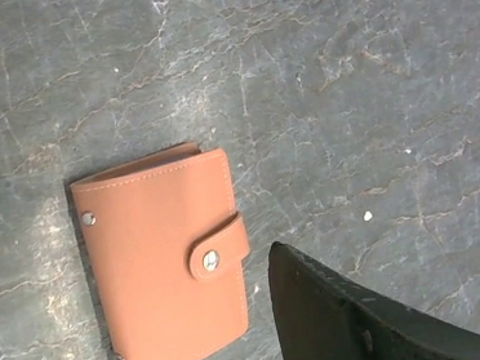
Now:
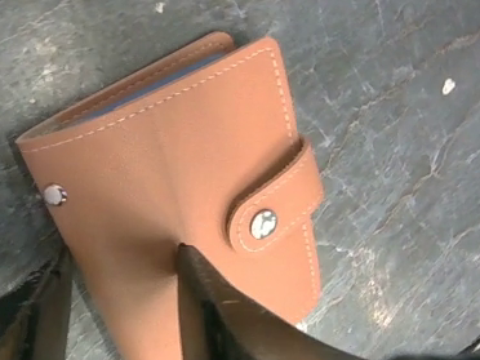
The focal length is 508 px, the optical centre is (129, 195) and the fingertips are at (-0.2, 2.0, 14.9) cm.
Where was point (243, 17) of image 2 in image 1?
[254, 145]
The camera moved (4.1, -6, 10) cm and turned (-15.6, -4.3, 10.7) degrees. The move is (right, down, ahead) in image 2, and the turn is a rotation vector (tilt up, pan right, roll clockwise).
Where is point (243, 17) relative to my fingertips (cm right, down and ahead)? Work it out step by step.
In image 1: (254, 145)
Lens distortion: small
Corrected for the turn = (254, 145) rotated by (15.6, 4.3, -10.7) degrees = (280, -34)
Parallax in y = -34 - 17 = -51 px
Pixels from centre = -34 - 195 = -229 px
Depth = (focal length · move down - pixels from centre · move ahead) / parallax = (508 · (-6) - (-229) · 10) / (-51) = (-3048 - (-2290)) / (-51) = -758 / (-51) = 14.9 cm
Right of the camera = (x - centre x) · depth / focal length = (243 - 129) · 14.9 / 508 = 3.3 cm
Down from the camera = (y - centre y) · depth / focal length = (17 - 195) · 14.9 / 508 = -5.2 cm
Offset = (right, down, depth) - fingertips = (3.3, -5.2, 14.9) - (-0.2, 2.0, 14.9) = (3.5, -7.2, 0.0) cm
Would closing now pinch that exact spot? no
